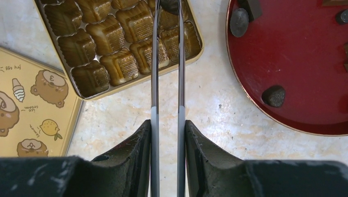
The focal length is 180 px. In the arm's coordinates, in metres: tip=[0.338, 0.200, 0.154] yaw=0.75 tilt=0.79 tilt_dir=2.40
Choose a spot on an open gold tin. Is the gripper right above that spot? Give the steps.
Open gold tin: pixel (135, 81)
Spot straight below the gripper: (177, 105)
Error right in the picture ≈ -0.052 m
Error up in the picture ≈ 0.037 m
Picture right, in the arm's axes = (cos(yaw), sin(yaw)) = (cos(0.75), sin(0.75)) = (0.732, 0.682)
Picture up, in the arm's axes = (-sin(yaw), cos(yaw)) = (-0.682, 0.732)
Move = error right × picture right + error up × picture up = -0.052 × (0.732, 0.682) + 0.037 × (-0.682, 0.732) = (-0.063, -0.008) m
Target = tip + move = (0.338, 0.200) + (-0.063, -0.008) = (0.275, 0.192) m
Distance to move = √((-0.063)² + (-0.008)²) = 0.064 m
Lined up (within 0.02 m)? 0.064 ≥ 0.02, so no
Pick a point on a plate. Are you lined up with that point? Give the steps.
Plate: pixel (295, 74)
Spot straight below the gripper: (177, 105)
Error right in the picture ≈ 0.177 m
Error up in the picture ≈ 0.050 m
Picture right, in the arm's axes = (cos(yaw), sin(yaw)) = (cos(0.75), sin(0.75)) = (0.732, 0.682)
Picture up, in the arm's axes = (-sin(yaw), cos(yaw)) = (-0.682, 0.732)
Move = error right × picture right + error up × picture up = 0.177 × (0.732, 0.682) + 0.050 × (-0.682, 0.732) = (0.095, 0.157) m
Target = tip + move = (0.338, 0.200) + (0.095, 0.157) = (0.433, 0.357) m
Distance to move = √(0.095² + 0.157²) = 0.184 m
Lined up (within 0.02 m)? 0.184 ≥ 0.02, so no
